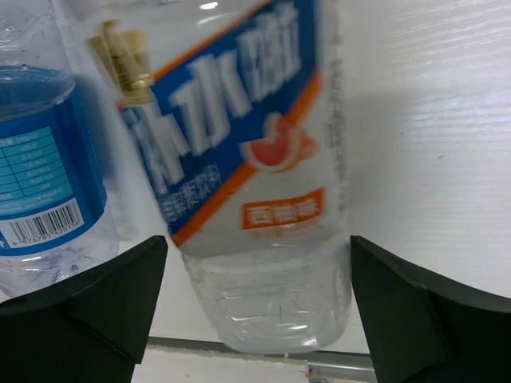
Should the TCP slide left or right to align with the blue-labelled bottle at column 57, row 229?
Going by the photo, left.

